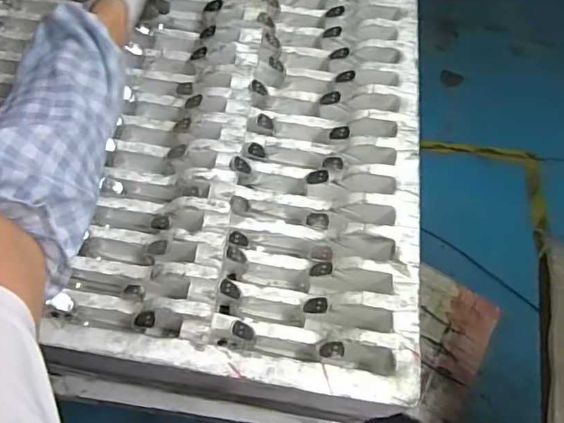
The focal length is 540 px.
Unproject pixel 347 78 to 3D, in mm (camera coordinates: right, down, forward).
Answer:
(72, -151, 617)

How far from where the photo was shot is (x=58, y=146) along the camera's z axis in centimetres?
38.7

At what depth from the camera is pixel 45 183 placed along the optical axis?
0.35 meters

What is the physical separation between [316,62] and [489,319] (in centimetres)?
65.4

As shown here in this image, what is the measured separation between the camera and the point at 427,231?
1.78 metres

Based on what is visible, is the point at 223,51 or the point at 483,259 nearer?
the point at 223,51

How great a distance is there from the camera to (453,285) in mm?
1084

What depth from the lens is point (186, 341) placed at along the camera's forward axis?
44.4cm

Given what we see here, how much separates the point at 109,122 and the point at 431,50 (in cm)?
181.3

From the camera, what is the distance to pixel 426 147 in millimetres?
1795

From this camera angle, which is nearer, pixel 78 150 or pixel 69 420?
pixel 78 150

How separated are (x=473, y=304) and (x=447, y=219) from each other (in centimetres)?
74.0

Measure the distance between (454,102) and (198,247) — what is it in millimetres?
1811

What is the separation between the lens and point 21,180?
347 millimetres

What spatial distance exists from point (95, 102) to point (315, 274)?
251 millimetres

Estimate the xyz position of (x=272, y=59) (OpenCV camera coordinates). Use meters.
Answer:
(-0.012, -0.172, 0.606)

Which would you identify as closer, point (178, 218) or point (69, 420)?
point (178, 218)

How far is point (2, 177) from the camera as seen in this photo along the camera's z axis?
0.34m

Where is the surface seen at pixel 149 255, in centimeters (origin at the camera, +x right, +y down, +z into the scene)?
(-12.7, 4.2, 50.6)

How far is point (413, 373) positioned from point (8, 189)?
343mm

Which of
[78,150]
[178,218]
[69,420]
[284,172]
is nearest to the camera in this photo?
[78,150]

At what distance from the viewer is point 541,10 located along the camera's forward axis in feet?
6.31

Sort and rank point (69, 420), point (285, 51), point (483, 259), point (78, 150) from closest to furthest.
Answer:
point (78, 150)
point (285, 51)
point (69, 420)
point (483, 259)
